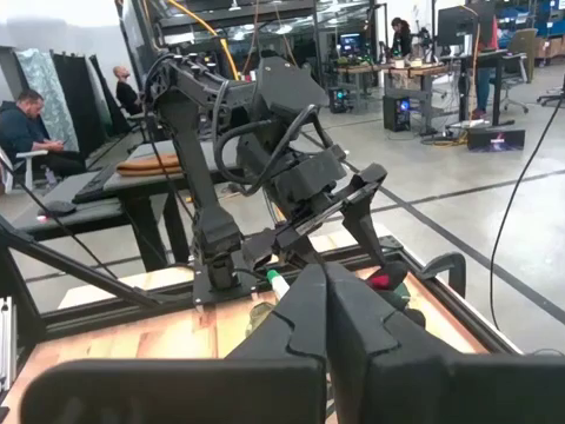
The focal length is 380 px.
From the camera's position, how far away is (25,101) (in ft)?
11.603

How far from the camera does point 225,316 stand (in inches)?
27.79

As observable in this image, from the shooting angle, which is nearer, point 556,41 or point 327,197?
point 327,197

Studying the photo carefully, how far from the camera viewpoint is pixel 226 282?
0.748 m

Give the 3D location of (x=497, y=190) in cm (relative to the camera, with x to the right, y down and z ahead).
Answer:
(181.6, -18.4, 318.2)

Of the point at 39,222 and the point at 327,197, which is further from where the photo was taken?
the point at 39,222

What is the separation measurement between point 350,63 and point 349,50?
0.208 m

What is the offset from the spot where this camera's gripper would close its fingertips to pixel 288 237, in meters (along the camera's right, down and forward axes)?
(-0.005, 0.008, 0.297)

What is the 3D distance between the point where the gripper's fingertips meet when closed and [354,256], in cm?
73.9

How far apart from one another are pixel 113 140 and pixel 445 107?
489.5 centimetres

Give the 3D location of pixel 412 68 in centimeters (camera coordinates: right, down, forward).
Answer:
(176.1, -193.3, 512.1)

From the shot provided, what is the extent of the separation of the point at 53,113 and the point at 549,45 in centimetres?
702.3

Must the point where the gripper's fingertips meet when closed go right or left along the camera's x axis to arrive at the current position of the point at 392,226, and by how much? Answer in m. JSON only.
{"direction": "right", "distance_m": 0.815}

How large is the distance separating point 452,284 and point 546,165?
3600mm

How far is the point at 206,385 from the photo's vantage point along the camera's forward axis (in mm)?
35

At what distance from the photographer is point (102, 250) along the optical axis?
3.154 m

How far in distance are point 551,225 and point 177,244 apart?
2.442m

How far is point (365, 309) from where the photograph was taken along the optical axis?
0.075 metres

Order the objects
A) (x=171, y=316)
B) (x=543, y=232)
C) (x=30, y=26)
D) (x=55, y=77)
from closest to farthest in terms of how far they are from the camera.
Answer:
1. (x=171, y=316)
2. (x=543, y=232)
3. (x=55, y=77)
4. (x=30, y=26)

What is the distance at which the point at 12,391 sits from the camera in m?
0.601

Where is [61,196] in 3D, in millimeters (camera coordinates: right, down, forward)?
(-754, -54, 1303)

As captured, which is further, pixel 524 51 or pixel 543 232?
pixel 524 51

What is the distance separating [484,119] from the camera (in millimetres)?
4810

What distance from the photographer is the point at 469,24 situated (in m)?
4.397

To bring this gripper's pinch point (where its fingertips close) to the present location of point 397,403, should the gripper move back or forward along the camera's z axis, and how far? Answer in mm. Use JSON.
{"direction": "back", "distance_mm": 56}

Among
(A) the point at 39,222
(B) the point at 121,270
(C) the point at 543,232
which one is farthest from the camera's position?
(B) the point at 121,270

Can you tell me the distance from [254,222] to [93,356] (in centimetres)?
254.7
